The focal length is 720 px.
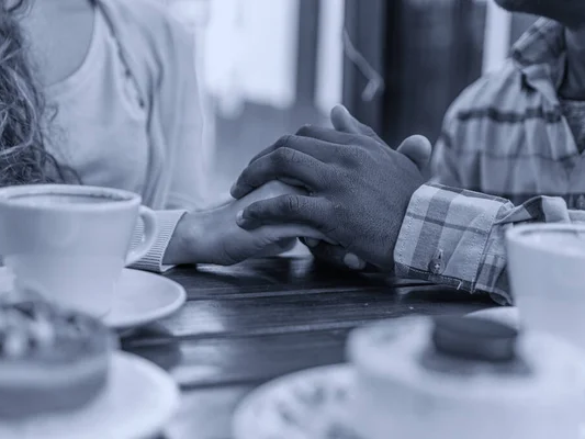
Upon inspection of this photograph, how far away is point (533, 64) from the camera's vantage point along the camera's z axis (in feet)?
4.96

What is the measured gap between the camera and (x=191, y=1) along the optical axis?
4.25 m

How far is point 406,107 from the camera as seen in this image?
9.62 feet

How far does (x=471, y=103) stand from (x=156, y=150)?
71 cm

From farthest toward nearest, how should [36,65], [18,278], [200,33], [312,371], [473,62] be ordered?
[200,33] → [473,62] → [36,65] → [18,278] → [312,371]

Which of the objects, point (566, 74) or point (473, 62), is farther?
point (473, 62)

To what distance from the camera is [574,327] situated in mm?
521

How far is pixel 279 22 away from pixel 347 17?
0.99 m

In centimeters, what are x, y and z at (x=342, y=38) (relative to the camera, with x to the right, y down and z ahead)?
(21, -74, 297)

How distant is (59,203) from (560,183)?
3.43 ft

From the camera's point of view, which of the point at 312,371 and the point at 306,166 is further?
the point at 306,166

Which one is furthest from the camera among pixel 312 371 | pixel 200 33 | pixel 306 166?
pixel 200 33

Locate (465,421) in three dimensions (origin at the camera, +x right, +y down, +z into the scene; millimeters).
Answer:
(88, 103, 365)

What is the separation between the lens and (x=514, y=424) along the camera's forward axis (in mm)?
366

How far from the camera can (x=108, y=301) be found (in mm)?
643

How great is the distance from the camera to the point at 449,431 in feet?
1.21

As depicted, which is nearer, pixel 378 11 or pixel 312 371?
pixel 312 371

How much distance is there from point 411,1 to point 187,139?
5.32 feet

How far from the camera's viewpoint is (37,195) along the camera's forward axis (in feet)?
2.13

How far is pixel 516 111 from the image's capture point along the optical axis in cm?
152

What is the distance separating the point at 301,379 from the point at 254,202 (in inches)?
19.6

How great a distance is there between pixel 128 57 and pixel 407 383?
1.19 metres

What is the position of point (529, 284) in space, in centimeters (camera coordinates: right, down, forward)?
(18, 5, 53)
